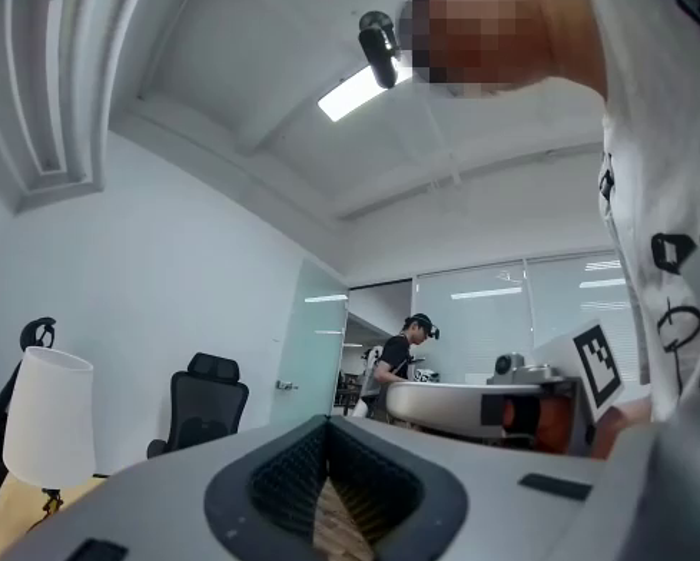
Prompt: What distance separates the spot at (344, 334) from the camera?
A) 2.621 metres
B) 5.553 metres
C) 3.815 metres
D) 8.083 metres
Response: A

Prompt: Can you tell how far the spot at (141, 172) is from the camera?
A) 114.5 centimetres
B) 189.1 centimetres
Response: A

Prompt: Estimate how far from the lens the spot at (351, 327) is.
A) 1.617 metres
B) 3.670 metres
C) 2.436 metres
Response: B

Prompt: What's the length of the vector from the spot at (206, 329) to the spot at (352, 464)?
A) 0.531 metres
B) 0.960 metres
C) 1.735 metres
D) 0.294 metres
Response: C

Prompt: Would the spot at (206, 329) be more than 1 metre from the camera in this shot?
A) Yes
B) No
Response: A

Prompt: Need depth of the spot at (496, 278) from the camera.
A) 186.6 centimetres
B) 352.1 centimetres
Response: A

